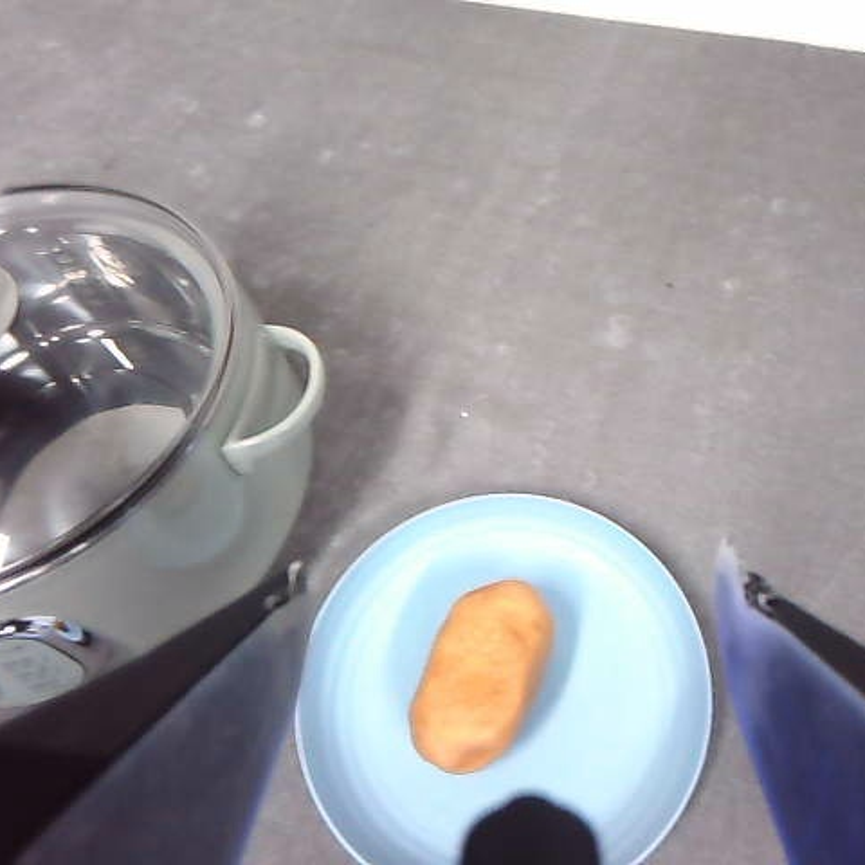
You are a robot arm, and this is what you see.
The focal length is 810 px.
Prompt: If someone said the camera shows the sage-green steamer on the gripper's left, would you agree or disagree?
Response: agree

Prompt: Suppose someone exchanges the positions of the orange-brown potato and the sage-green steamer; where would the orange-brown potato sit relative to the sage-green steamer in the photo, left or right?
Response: left

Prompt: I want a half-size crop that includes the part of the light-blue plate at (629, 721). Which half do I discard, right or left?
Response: left

